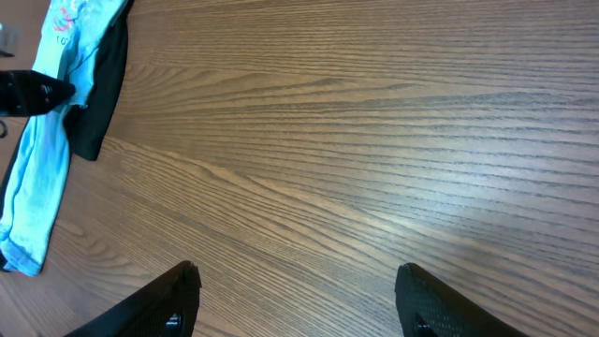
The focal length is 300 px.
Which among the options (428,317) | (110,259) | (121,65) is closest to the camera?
(428,317)

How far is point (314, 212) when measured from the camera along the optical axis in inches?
11.86

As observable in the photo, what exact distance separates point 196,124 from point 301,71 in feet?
0.530

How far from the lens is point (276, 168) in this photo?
330 mm

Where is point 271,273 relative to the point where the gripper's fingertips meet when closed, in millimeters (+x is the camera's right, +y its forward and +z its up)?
(-26, 220, -76)

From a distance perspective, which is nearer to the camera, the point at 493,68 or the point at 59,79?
the point at 493,68

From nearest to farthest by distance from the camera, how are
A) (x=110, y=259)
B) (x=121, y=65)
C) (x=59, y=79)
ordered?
(x=110, y=259) < (x=121, y=65) < (x=59, y=79)

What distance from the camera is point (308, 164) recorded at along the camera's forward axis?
311 millimetres

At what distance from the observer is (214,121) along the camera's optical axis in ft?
1.260

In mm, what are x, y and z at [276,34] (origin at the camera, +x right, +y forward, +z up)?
(-24, 355, 156)

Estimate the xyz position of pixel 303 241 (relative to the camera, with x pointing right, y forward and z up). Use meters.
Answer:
(0.007, 0.302, -0.074)

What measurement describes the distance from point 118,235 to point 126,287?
0.255 ft

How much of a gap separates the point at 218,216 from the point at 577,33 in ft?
1.194

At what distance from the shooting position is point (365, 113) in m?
0.289

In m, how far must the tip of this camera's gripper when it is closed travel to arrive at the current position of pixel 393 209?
0.190

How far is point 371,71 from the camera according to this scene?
11.50 inches

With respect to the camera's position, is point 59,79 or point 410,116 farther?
point 59,79

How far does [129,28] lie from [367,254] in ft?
1.724

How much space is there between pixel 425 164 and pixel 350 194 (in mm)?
71

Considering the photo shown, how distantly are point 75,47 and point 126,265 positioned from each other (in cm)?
39.4

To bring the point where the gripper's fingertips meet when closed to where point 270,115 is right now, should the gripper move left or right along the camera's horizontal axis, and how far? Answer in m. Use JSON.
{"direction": "left", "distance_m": 0.029}

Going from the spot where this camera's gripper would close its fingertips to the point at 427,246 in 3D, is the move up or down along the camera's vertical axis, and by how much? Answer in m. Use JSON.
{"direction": "down", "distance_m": 0.030}

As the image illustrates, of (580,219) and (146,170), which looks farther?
(146,170)

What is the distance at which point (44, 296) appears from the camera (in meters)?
0.529

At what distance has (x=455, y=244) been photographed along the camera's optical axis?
239 millimetres

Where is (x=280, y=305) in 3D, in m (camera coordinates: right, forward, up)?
(-0.017, 0.306, -0.140)

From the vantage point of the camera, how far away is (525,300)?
0.213 m
